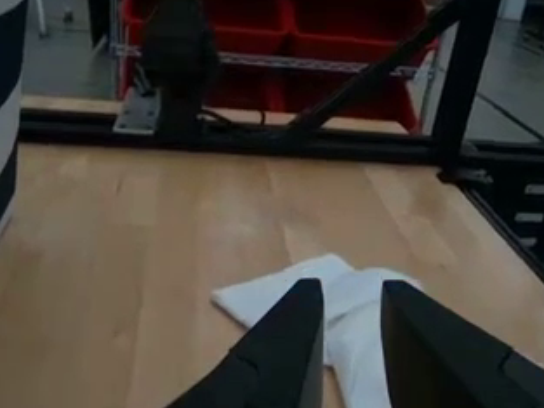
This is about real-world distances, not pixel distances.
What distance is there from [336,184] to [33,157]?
1.147 feet

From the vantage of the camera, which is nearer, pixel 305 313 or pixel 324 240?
pixel 305 313

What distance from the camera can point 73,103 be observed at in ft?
2.68

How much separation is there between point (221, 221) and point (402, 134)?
14.18 inches

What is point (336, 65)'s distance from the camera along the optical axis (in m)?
2.05

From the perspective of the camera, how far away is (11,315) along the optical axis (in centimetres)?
41.2

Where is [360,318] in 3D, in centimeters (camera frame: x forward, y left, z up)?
(41.1, -6.6, -8.4)

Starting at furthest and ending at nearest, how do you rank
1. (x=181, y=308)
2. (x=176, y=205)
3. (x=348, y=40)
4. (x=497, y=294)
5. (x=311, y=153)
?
1. (x=348, y=40)
2. (x=311, y=153)
3. (x=176, y=205)
4. (x=497, y=294)
5. (x=181, y=308)

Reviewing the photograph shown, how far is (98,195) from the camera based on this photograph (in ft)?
1.93

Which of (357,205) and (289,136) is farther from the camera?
(289,136)

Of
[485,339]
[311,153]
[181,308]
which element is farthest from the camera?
[311,153]

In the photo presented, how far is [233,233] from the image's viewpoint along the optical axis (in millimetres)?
549

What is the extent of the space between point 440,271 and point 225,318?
8.64 inches

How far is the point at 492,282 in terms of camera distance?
52.2 cm

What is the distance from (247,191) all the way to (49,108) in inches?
12.84

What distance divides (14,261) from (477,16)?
1.971 ft

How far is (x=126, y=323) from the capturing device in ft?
1.36

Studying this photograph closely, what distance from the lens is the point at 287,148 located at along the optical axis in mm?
742

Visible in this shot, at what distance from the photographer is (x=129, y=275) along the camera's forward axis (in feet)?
1.54

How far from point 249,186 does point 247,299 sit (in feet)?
0.70

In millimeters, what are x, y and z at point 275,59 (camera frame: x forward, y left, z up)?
(2025, -15, 516)

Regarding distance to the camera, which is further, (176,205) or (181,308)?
(176,205)

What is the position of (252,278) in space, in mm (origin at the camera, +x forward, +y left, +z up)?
(485, 16, -64)
